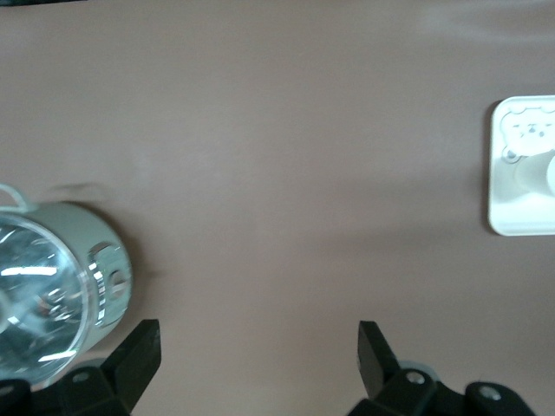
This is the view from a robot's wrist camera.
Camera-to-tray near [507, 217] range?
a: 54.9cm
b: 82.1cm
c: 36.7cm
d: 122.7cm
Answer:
a
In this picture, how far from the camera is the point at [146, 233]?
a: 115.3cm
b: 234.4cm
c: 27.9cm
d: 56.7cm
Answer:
d
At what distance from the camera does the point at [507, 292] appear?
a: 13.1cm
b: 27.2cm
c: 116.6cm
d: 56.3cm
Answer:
d
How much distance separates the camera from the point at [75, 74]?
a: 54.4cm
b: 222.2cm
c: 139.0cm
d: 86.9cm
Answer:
a
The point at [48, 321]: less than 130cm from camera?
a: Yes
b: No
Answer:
a
